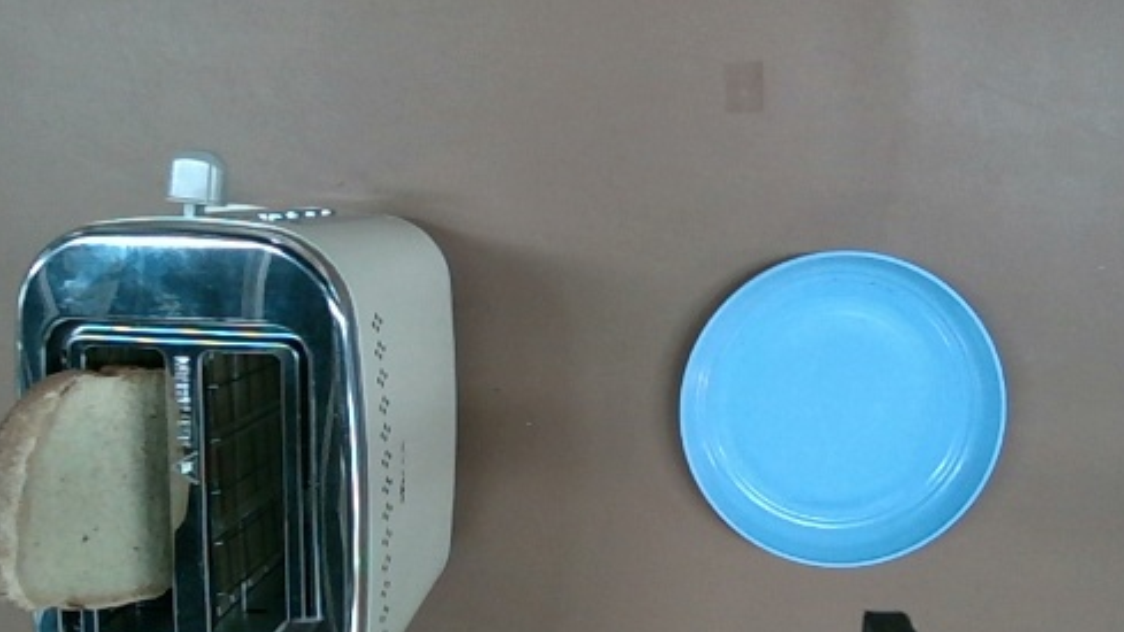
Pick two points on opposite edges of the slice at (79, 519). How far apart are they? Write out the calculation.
Actual size ≈ 9.9 cm
Opposite edges: (79, 371), (79, 610)
Size in pixels = 610 - 371 = 239 px
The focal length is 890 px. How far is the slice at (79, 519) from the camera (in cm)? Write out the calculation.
Distance = focal length * actual size / size in pixels = 890 * 9.9 / 239 = 36.9 cm
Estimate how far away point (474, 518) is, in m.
0.581
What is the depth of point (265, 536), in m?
0.442
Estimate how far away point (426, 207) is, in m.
0.556
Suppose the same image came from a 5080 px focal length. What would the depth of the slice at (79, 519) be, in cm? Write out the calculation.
Distance = focal length * actual size / size in pixels = 5080 * 9.9 / 239 = 210.4 cm
